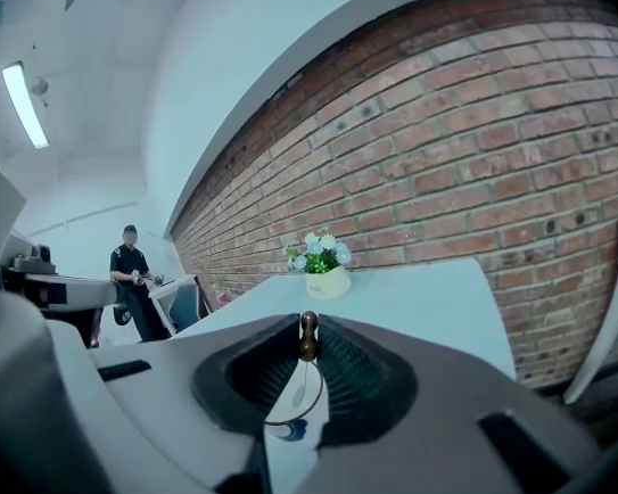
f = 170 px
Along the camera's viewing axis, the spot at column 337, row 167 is 47.4 cm out.
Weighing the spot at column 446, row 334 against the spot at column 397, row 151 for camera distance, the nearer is the spot at column 446, row 334.
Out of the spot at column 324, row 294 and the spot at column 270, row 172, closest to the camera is the spot at column 324, row 294.
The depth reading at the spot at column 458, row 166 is 29.6 cm.
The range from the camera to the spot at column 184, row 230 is 165.9 cm.
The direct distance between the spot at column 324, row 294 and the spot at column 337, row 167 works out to 36.3 cm.
